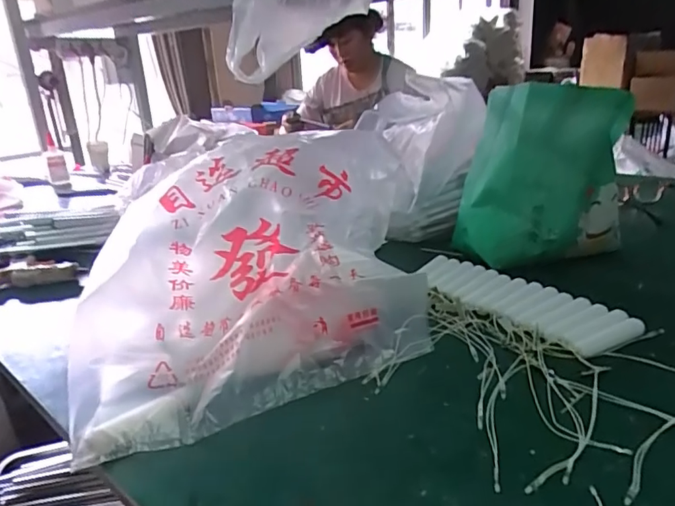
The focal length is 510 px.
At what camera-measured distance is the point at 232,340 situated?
46.7 cm

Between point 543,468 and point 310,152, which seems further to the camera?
point 310,152

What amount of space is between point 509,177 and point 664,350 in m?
0.27

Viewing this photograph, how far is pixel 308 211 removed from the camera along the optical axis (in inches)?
22.84

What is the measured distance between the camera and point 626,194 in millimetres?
897

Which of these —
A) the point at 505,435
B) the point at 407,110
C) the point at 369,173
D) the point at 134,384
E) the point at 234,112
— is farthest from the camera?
the point at 234,112

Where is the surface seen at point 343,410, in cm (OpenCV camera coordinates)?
(0.5, 13.9, 45.3)

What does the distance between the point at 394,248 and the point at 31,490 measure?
0.82 m

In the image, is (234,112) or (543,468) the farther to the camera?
(234,112)

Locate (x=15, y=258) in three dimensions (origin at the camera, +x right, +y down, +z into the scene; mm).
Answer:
(-525, 9, 835)

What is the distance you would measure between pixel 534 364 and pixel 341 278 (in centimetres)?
20.1

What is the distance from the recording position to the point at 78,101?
2.20 meters

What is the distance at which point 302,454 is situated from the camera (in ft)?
1.33

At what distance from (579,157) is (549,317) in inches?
7.85

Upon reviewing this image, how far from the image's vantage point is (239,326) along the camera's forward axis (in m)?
0.47

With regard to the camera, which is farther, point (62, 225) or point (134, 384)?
point (62, 225)

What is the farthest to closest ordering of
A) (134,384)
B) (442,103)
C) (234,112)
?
1. (234,112)
2. (442,103)
3. (134,384)

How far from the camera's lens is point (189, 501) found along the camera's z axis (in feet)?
1.22

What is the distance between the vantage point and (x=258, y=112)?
2.24 meters

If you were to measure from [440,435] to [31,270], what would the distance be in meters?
0.66

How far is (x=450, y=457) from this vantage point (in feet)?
1.27

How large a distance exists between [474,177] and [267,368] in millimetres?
458

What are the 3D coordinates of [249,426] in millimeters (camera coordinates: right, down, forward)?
(-74, 146, 431)
